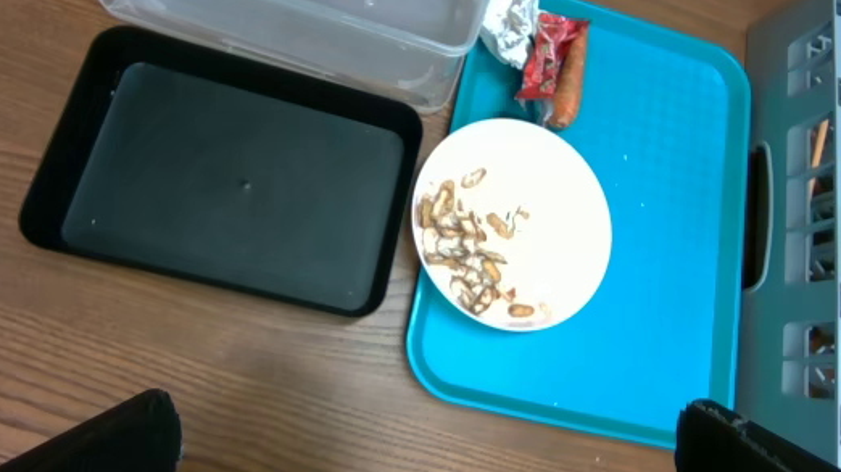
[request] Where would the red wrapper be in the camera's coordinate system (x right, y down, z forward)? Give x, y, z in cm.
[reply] (12.7, -20.1, 51.0)
